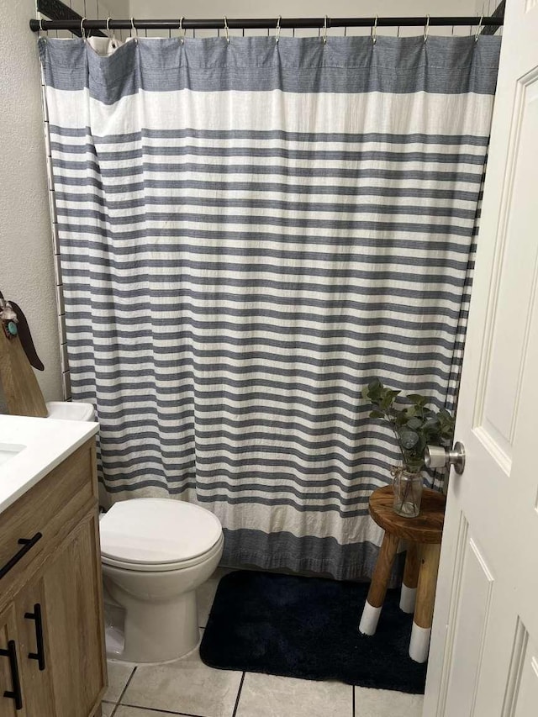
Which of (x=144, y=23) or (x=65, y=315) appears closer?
(x=144, y=23)

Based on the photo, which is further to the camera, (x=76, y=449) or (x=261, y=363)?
(x=261, y=363)

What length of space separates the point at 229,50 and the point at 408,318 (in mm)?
1046

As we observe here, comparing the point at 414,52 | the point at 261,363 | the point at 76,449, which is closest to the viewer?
the point at 76,449

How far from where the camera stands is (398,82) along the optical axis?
1.67 metres

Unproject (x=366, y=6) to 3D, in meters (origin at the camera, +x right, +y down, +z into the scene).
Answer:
(0.38, -1.39, 2.12)

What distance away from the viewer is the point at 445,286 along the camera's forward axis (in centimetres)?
181

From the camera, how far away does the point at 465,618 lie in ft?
3.56

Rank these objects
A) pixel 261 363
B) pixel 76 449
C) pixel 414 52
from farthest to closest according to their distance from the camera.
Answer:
pixel 261 363 > pixel 414 52 > pixel 76 449

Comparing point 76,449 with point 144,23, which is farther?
point 144,23

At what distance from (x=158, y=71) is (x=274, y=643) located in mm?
1954

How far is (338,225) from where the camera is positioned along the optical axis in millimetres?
1809

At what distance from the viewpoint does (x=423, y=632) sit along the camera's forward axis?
174 cm

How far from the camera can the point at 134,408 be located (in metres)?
2.10

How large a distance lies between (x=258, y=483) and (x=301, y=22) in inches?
62.3

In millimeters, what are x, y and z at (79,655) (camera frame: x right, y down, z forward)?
(-471, 737, 1340)

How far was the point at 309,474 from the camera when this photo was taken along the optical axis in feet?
6.63

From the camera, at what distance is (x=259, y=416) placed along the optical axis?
2018 mm

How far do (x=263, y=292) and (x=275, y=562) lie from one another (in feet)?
3.54

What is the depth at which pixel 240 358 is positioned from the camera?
1.95 metres

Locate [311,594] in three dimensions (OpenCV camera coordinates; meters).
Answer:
(0.16, 0.91, 2.09)

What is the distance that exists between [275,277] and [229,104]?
58 centimetres

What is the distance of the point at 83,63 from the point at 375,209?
1090 millimetres
